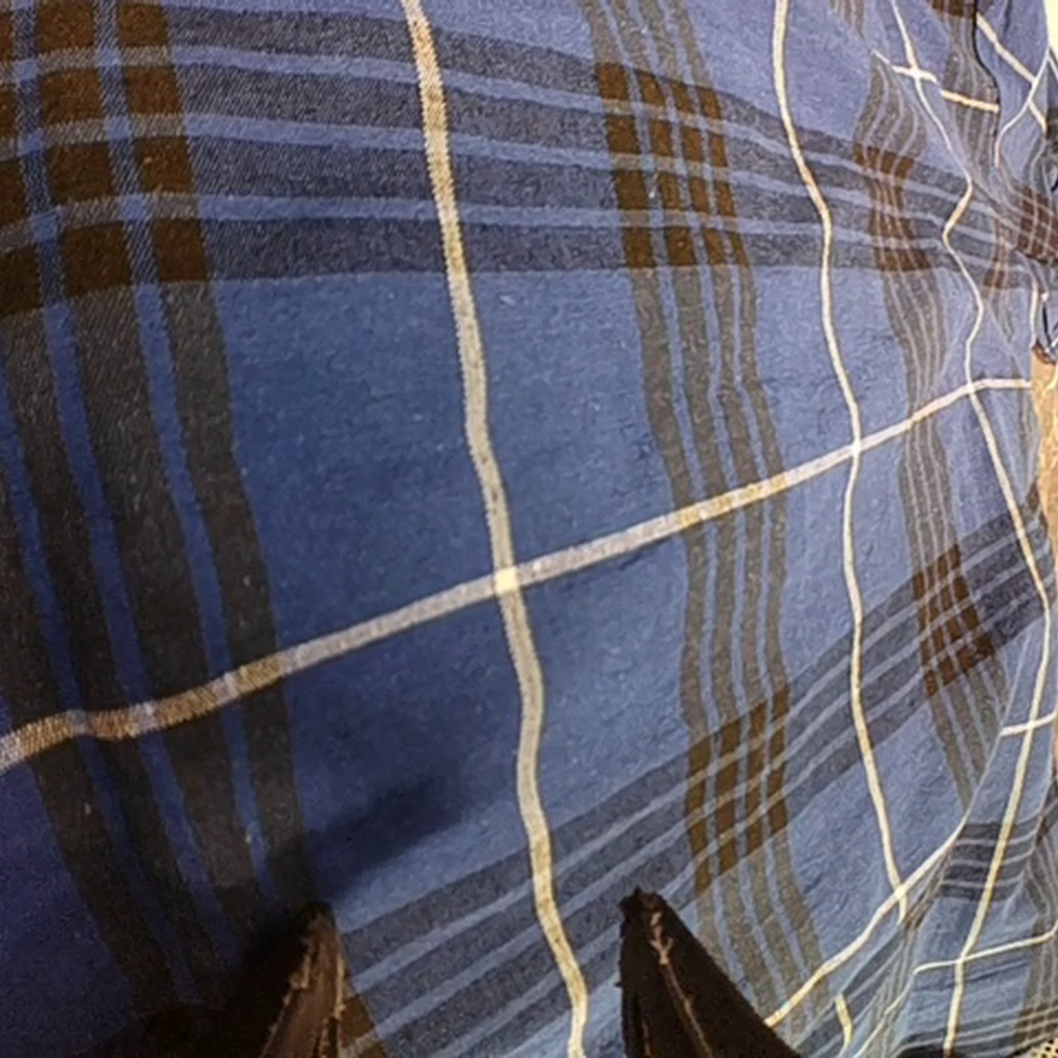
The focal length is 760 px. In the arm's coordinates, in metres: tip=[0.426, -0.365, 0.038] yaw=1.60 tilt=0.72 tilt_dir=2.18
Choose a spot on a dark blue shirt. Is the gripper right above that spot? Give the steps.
Dark blue shirt: pixel (441, 441)
Where the gripper would land: (429, 894)
Error right in the picture ≈ 0.003 m
Error up in the picture ≈ 0.065 m
Picture right, in the arm's axes = (cos(yaw), sin(yaw)) = (cos(1.60), sin(1.60)) = (-0.029, 1.000)
Picture up, in the arm's axes = (-sin(yaw), cos(yaw)) = (-1.000, -0.029)
Move = error right × picture right + error up × picture up = 0.003 × (-0.029, 1.000) + 0.065 × (-1.000, -0.029) = (-0.065, 0.001) m
New position = tip + move = (0.426, -0.365) + (-0.065, 0.001) = (0.361, -0.364) m
Length of the move = √((-0.065)² + 0.001²) = 0.065 m
Lined up (within 0.02 m)? 0.065 ≥ 0.02, so no
